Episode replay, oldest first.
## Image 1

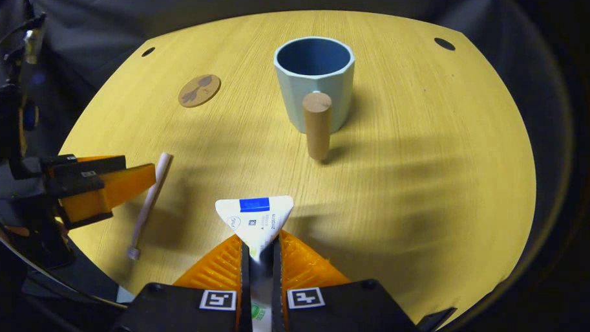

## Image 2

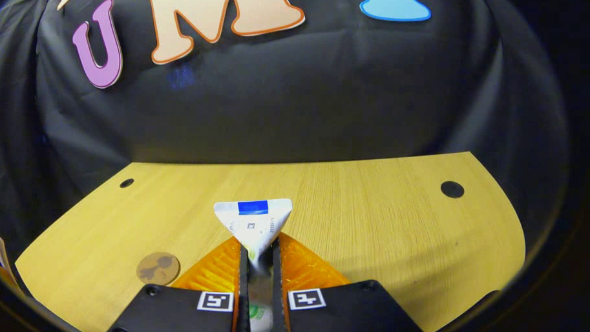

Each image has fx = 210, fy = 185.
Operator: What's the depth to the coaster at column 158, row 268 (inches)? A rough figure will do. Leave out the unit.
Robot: 10
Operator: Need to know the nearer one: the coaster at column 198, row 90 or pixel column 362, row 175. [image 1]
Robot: pixel column 362, row 175
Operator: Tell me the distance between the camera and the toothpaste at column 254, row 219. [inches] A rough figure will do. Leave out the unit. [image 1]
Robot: 5
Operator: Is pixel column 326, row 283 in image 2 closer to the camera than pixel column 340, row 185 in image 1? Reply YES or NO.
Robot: YES.
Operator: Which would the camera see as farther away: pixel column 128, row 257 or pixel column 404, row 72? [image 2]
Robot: pixel column 404, row 72
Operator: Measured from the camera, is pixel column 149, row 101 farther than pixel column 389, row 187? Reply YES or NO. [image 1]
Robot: YES.
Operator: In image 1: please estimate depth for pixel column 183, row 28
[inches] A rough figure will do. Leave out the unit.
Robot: 18
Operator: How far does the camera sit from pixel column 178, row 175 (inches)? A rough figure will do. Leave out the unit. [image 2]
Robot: 20
